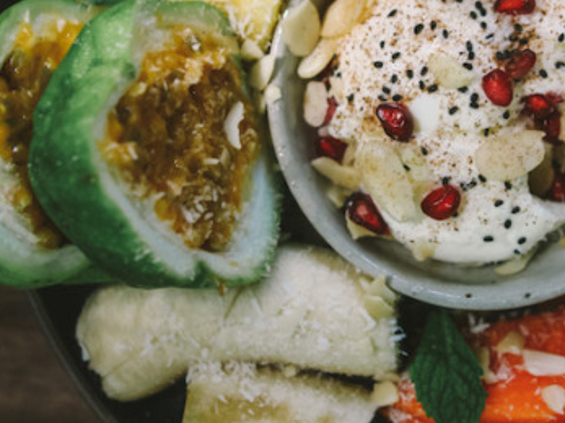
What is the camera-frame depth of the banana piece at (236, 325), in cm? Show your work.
Edges: (76, 335), (396, 308)
True size parallel to the image plane ≈ 7.8 cm
Size in the image = √((396 - 76)² + (335 - 308)²) = 321 px
Focal length ≈ 2310 px
Distance = focal length × true size / size in the image = 2310 × 7.8 / 321 = 56.1 cm
